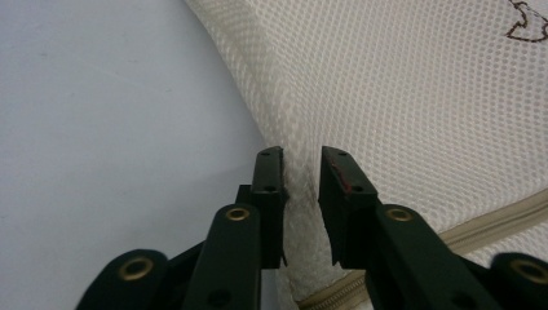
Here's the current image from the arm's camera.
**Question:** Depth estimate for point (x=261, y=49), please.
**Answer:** 13.6 cm

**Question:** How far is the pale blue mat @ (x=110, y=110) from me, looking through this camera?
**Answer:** 15.2 cm

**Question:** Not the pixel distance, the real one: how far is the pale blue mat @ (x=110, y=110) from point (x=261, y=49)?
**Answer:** 8.9 cm

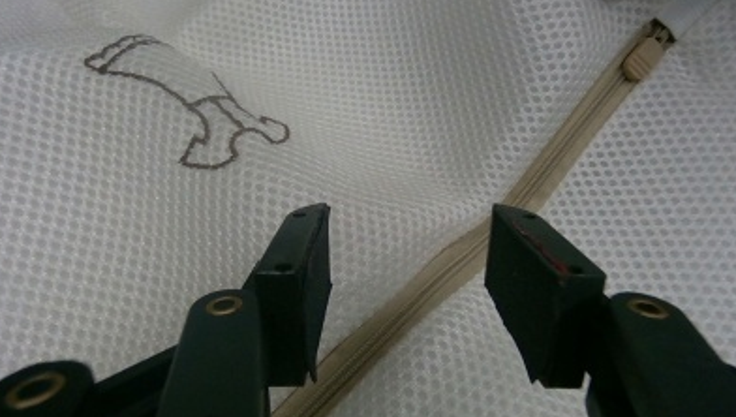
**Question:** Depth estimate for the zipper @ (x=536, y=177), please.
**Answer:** 18.3 cm

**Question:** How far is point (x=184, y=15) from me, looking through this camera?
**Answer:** 20.6 cm

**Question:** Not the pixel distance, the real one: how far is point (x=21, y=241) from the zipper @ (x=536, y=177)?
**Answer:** 19.9 cm

